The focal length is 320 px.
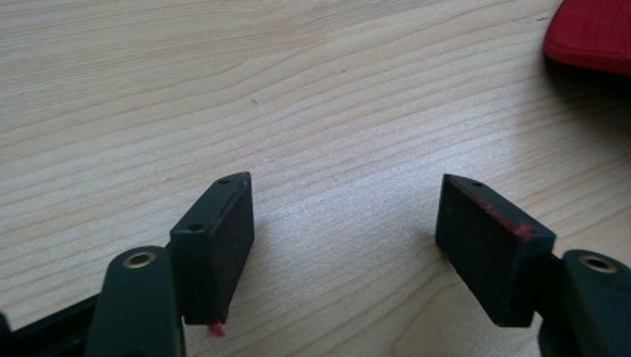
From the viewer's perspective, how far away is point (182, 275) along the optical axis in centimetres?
6.4
